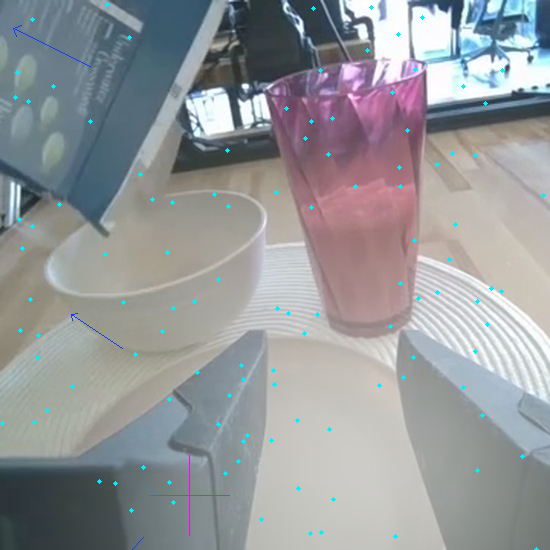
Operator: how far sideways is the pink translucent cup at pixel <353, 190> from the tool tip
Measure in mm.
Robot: Right 18 millimeters.
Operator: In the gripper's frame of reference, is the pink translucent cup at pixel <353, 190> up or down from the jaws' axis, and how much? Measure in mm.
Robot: Up 4 millimeters.
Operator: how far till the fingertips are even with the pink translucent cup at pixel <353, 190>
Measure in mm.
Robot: 168 millimeters.
